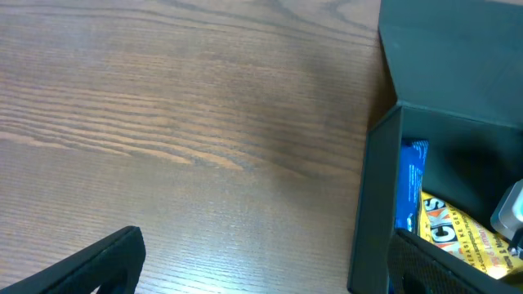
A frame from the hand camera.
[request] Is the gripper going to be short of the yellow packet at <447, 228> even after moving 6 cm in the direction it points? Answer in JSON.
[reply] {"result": true}
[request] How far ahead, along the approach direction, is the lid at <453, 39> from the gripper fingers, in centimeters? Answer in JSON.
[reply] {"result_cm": 32.1}
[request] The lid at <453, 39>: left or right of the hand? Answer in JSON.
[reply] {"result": "right"}
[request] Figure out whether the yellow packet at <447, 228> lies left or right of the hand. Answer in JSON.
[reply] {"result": "right"}
